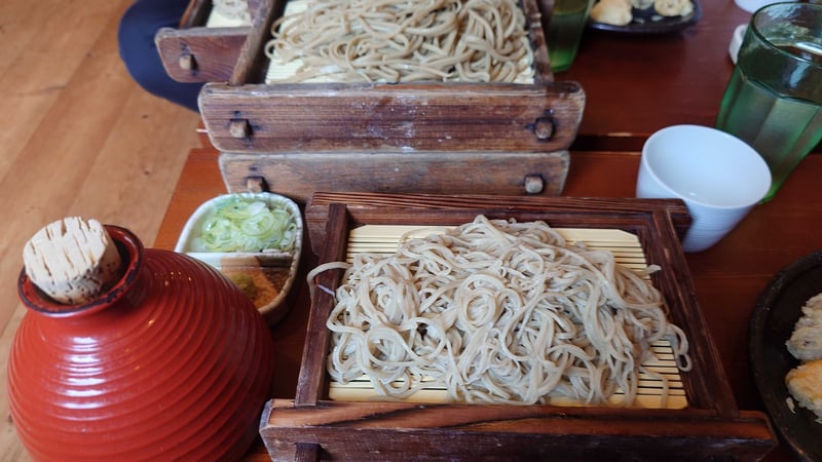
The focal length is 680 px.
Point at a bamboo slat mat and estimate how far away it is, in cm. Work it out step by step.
Position in the image: (591, 240)
Opposite edges: (347, 259), (668, 342)
Size in pixels = √((668 − 347)² + (342 − 259)²) = 332 px
True size ≈ 16.2 cm
Depth = focal length × true size / size in pixels = 680 × 16.2 / 332 = 33.2 cm
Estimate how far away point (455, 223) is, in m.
0.340
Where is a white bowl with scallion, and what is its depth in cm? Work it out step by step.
Position in the image: (249, 244)
Opposite edges: (203, 202), (293, 284)
Size in pixels = √((293 − 203)² + (284 − 202)²) = 122 px
True size ≈ 6.9 cm
Depth = focal length × true size / size in pixels = 680 × 6.9 / 122 = 38.5 cm
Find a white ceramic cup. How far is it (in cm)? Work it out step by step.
Position in the image: (703, 179)
Opposite edges: (644, 144), (751, 207)
Size in pixels = √((751 − 644)² + (207 − 144)²) = 124 px
True size ≈ 7.0 cm
Depth = focal length × true size / size in pixels = 680 × 7.0 / 124 = 38.4 cm
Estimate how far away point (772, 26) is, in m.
0.398
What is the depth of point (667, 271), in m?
0.316
